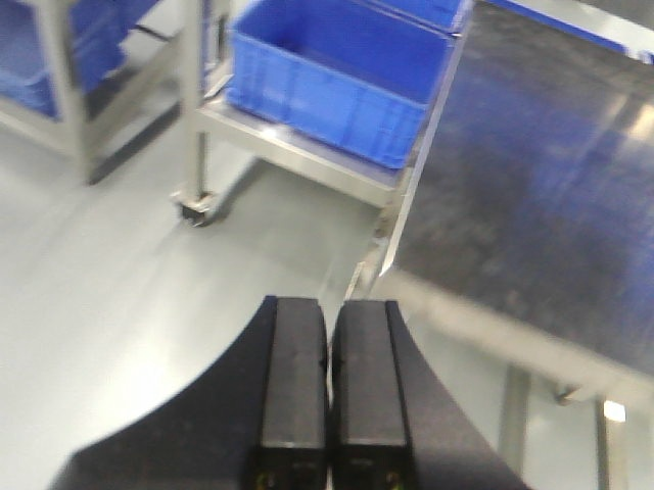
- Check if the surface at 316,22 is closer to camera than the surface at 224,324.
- no
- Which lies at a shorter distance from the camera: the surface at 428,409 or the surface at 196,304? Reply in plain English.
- The nearer to the camera, of the surface at 428,409 and the surface at 196,304, is the surface at 428,409.
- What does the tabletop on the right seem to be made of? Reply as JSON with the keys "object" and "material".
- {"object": "tabletop", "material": "metal"}
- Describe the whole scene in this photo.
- Two dark gripper fingers point up from the bottom of the view, above a pale, smooth floor. A shiny table stands on the right, with nothing resting on the part of its top nearest the gripper. Behind it and to the left are pale frames or racks holding blue plastic containers.
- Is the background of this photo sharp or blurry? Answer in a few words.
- Somewhat blurry
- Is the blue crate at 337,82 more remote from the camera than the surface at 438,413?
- yes
